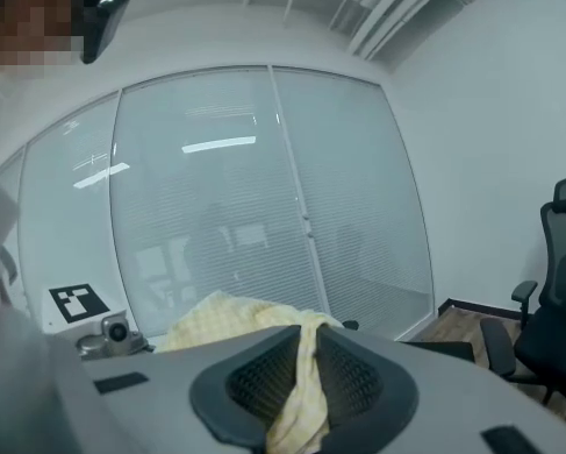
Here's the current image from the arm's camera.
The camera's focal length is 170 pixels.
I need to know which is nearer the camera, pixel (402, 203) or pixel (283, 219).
pixel (283, 219)
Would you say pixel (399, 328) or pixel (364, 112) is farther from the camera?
pixel (364, 112)
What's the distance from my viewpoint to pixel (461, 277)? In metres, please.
0.971 meters
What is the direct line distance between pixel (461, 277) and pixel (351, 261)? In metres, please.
1.064 meters
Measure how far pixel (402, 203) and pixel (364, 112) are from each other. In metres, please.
0.829 meters
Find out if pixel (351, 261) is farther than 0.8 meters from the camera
yep
